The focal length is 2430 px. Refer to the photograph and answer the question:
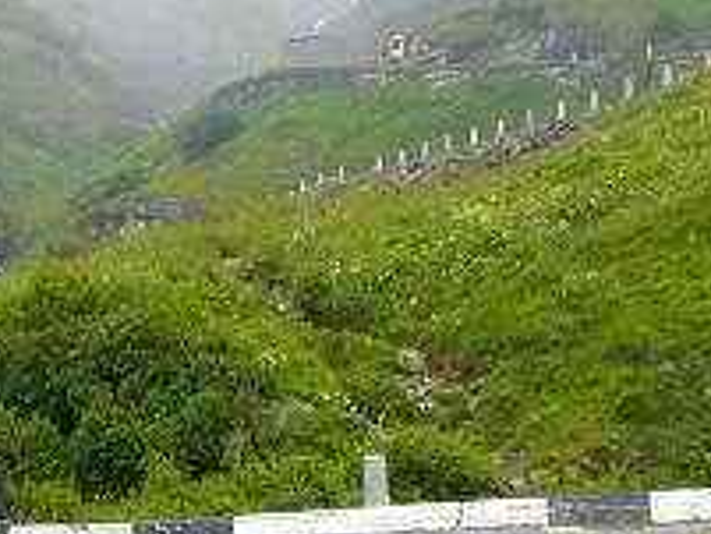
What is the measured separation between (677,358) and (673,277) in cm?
420

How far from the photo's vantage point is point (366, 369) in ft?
155

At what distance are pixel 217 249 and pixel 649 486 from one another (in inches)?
727

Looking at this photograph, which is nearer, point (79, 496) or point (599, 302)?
point (79, 496)

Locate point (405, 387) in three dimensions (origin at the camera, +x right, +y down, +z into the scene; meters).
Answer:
(0.94, 2.31, 47.21)

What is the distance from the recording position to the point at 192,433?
4060 centimetres

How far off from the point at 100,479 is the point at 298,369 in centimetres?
488

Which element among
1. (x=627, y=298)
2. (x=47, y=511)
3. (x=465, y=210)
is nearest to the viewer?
(x=47, y=511)

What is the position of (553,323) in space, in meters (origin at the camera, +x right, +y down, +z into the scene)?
(3.92, 1.12, 48.93)

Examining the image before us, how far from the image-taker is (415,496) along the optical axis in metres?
39.3

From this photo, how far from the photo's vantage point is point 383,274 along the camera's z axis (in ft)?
182

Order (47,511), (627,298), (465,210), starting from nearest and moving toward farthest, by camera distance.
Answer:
1. (47,511)
2. (627,298)
3. (465,210)

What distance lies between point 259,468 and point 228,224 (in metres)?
22.3

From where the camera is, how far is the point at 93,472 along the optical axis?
40.4 m

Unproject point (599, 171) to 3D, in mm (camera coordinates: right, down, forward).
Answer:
(5993, -2365, 60667)

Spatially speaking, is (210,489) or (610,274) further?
(610,274)

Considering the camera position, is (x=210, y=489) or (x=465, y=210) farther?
(x=465, y=210)

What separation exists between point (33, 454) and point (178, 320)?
13.2 feet

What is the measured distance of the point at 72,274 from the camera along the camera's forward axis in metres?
44.8

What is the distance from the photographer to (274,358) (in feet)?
141

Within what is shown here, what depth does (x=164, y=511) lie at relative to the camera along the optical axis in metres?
37.4

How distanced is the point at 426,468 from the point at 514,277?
43.5 ft

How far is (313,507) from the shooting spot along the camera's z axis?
38.1 metres
